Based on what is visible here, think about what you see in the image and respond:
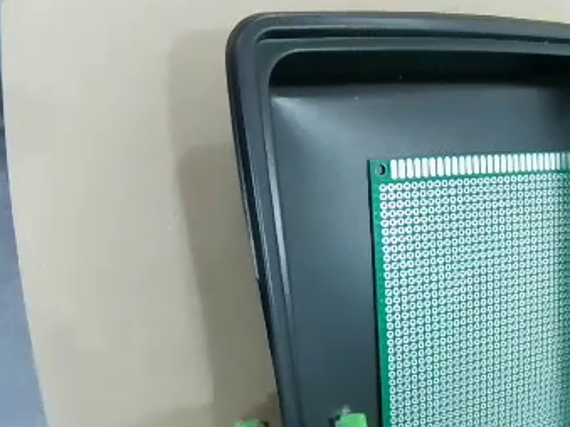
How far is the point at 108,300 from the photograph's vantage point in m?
0.15

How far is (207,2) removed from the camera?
0.16 meters

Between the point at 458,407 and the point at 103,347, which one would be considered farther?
the point at 458,407

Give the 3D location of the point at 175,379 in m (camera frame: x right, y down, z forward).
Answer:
(-0.030, 0.045, 0.160)

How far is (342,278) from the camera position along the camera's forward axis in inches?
6.50

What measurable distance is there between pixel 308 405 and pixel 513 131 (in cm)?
10.2

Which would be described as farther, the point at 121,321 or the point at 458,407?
the point at 458,407

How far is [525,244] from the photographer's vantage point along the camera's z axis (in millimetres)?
182

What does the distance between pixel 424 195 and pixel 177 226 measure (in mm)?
69

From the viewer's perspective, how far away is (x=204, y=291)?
0.16 m

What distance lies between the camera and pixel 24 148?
14.7 centimetres

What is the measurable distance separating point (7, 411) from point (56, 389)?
1000mm

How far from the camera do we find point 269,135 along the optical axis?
12.7cm

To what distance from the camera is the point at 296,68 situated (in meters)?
0.14

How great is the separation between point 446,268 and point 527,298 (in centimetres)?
3.4

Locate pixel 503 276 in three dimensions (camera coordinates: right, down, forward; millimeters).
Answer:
(68, 19, 180)

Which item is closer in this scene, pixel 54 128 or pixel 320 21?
pixel 320 21
